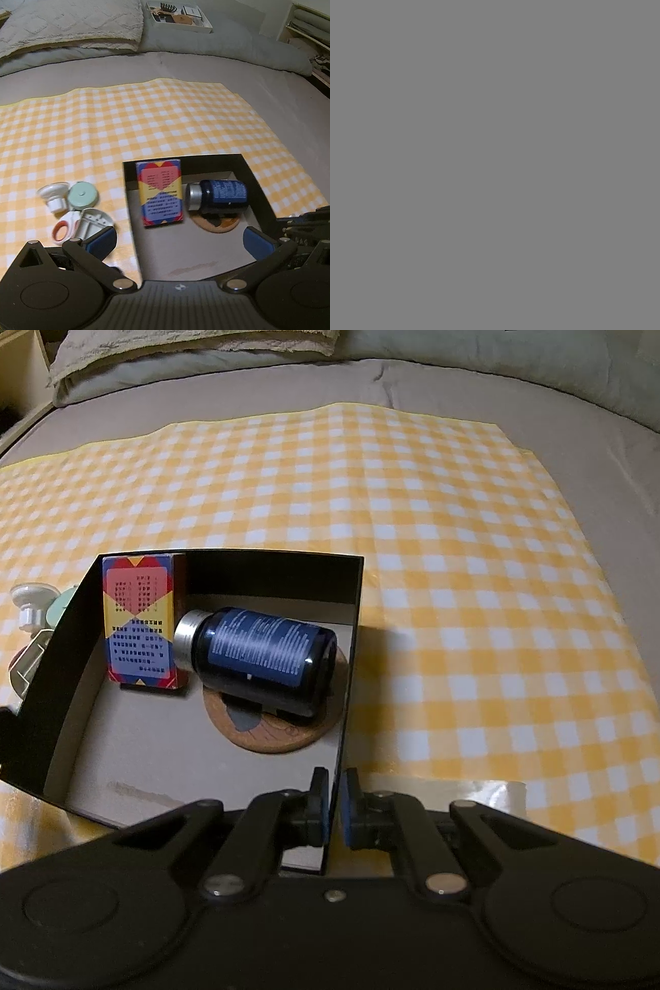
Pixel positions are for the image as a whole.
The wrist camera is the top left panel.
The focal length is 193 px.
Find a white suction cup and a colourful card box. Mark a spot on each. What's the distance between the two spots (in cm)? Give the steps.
White suction cup: at (52, 195), depth ~ 24.0 cm
Colourful card box: at (160, 193), depth ~ 26.5 cm
Offset across the image ~ 16.2 cm
Depth offset = 26.5 - 24.0 = 2.5 cm
Total distance = sqrt(offset across the image**2 + depth offset**2) = sqrt(16.2**2 + 2.5**2) = 16.4 cm
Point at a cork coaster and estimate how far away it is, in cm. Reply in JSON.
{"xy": [216, 224], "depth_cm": 29.3}
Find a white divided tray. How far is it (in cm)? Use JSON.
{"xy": [91, 223], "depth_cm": 24.5}
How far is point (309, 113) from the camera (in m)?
0.690
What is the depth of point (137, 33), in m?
0.597
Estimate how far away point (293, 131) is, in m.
0.562
